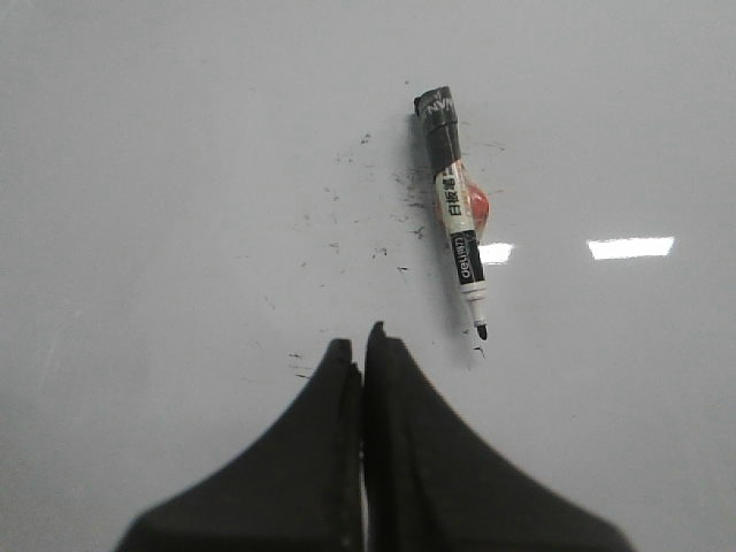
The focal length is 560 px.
What is the depth value of point (x=429, y=38)?
1. 20 cm 2. 12 cm 3. 7 cm 4. 33 cm
Answer: 4
What's the camera's distance to point (x=476, y=58)?
1. 33 cm 2. 15 cm 3. 72 cm 4. 7 cm
Answer: 1
Could you tell me how far apart point (x=378, y=139) and point (x=166, y=405) really are?
1. 4 cm 2. 7 cm 3. 20 cm 4. 11 cm
Answer: 3
